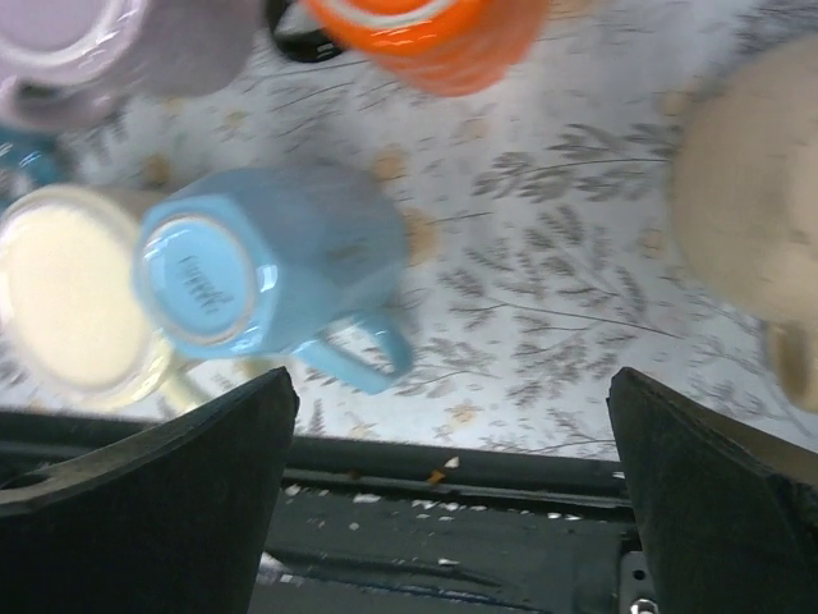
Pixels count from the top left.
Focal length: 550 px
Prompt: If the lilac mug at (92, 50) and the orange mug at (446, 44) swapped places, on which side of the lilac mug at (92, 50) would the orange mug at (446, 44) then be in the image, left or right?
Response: left

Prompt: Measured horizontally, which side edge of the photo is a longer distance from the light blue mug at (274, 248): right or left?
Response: right

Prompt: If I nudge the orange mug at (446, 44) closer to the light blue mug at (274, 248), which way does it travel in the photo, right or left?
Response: left

